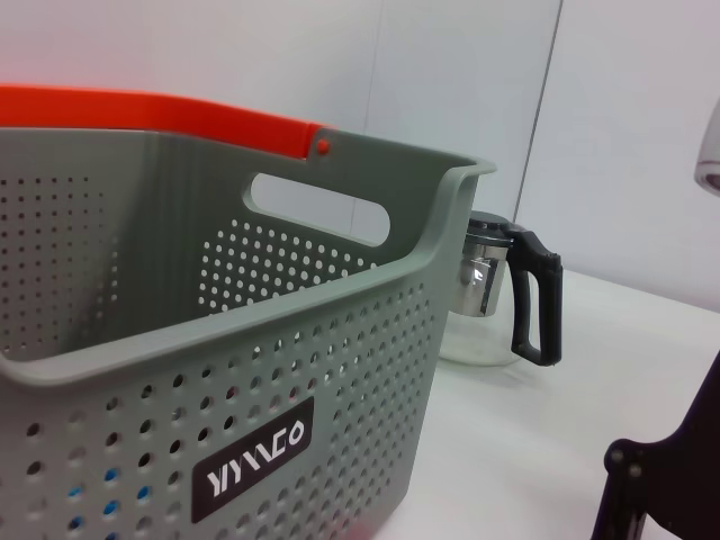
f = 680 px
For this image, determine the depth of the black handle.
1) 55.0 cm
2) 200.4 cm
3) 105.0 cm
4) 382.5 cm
1) 55.0 cm
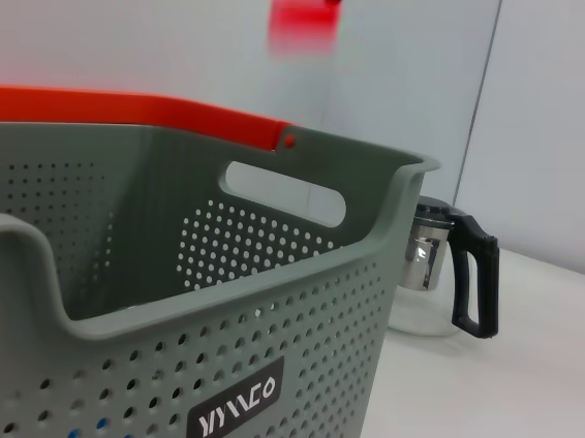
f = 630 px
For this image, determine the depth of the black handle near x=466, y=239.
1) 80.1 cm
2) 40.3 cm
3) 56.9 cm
3) 56.9 cm
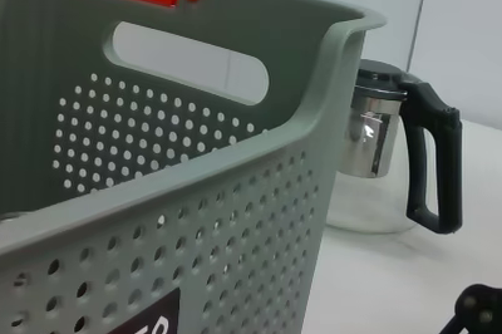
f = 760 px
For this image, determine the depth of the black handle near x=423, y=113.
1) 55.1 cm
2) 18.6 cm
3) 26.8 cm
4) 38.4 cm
1) 55.1 cm
